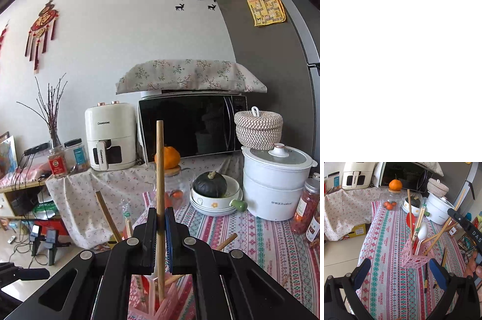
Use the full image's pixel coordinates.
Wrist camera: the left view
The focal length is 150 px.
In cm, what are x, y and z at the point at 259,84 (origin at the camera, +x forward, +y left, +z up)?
(45.5, -39.0, 31.0)

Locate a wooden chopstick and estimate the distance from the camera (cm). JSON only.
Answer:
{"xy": [160, 172], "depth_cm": 11.8}

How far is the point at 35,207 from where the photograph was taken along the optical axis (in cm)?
66.1

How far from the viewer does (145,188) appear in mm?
648

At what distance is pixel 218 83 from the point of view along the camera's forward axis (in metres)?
0.487

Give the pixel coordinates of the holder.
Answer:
(161, 302)

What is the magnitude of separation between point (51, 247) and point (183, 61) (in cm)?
105.6

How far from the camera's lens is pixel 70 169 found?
63.6cm

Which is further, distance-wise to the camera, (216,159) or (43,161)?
(43,161)

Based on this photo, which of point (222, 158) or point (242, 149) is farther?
point (222, 158)

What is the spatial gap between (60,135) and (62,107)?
7.15 inches

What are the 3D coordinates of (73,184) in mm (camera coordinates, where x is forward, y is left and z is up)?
(616, 402, -106)

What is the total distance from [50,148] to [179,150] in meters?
0.848

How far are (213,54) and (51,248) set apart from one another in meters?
1.472

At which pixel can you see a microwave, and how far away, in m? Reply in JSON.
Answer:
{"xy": [192, 125], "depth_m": 0.556}

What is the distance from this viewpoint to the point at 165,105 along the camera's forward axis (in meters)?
0.521

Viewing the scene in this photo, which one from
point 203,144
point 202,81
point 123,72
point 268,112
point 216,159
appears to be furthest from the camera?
point 123,72

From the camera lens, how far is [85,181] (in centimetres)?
62.1

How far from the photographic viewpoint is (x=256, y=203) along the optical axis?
0.344 m

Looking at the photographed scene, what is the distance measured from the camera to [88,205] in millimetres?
638
